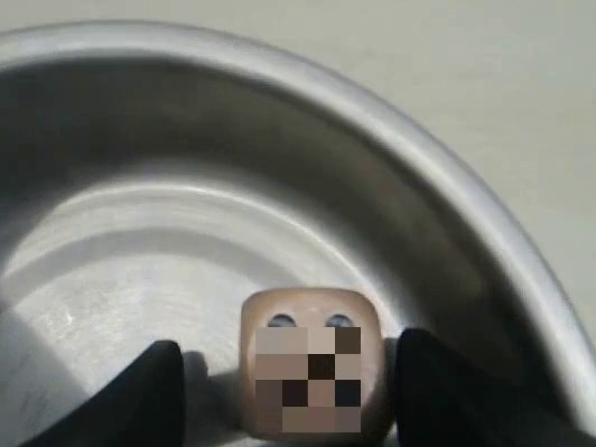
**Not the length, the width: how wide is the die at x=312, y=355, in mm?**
It's about 28 millimeters across.

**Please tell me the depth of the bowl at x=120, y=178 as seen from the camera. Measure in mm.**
I'd say 143 millimeters.

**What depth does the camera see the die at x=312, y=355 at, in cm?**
About 10.5 centimeters.

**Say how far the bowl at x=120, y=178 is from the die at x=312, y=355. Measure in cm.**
My estimate is 7.1 centimeters.

